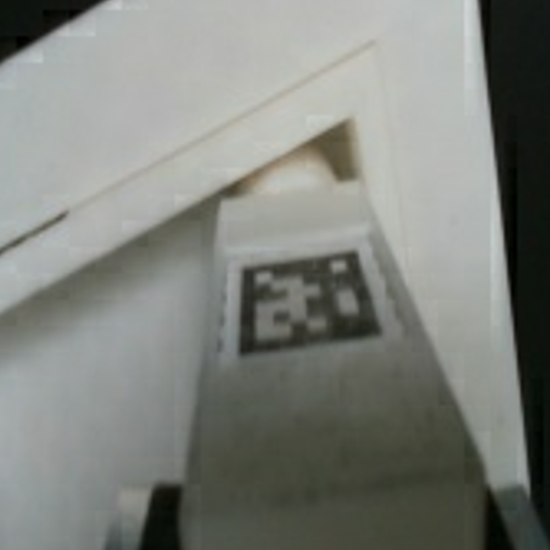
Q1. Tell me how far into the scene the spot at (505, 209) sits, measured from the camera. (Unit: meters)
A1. 0.143

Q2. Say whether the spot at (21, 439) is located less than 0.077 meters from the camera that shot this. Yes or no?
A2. no

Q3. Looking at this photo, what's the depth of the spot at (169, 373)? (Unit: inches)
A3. 5.8

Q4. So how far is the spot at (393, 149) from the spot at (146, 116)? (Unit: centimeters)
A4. 5.2

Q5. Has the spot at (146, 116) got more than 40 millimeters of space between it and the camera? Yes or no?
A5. yes

